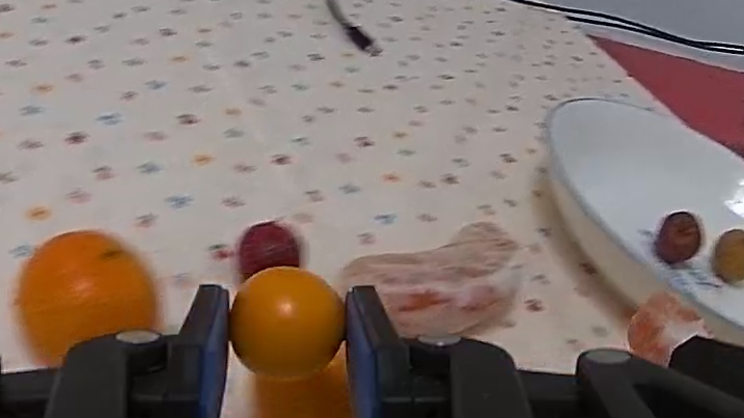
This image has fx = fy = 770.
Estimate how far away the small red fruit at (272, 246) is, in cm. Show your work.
Physical size ≈ 2.3 cm
Edges: (235, 257), (299, 239)
Size in the image = √((299 − 235)² + (257 − 239)²) = 66 px
Distance = focal length × physical size / size in the image = 770 × 2.3 / 66 = 26.8 cm
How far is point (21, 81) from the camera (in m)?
0.328
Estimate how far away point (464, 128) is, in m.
0.428
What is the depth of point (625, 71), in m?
0.643
